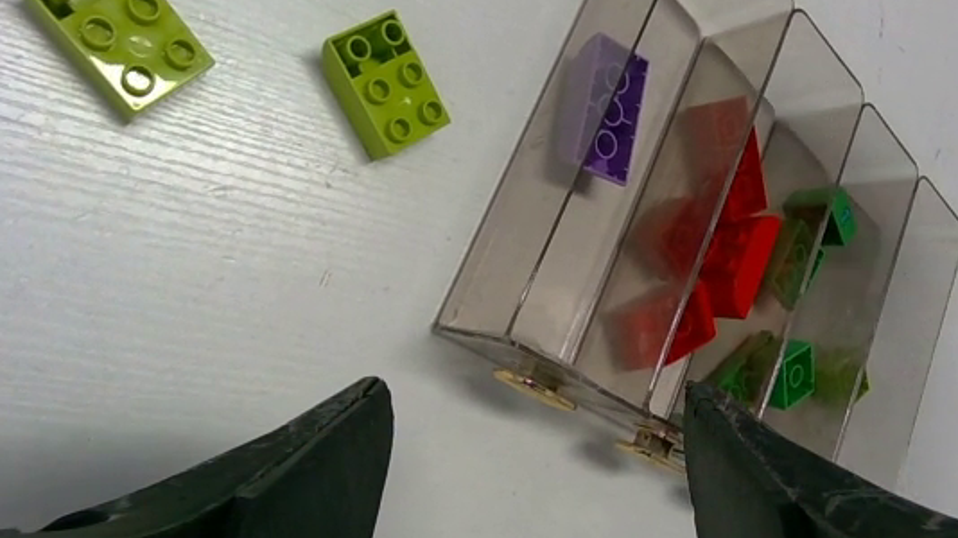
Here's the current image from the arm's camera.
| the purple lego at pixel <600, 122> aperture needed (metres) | 0.038 |
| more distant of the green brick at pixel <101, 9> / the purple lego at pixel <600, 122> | purple lego |
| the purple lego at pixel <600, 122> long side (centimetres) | 5.9 |
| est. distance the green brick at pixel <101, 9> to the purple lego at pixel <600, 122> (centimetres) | 19.1 |
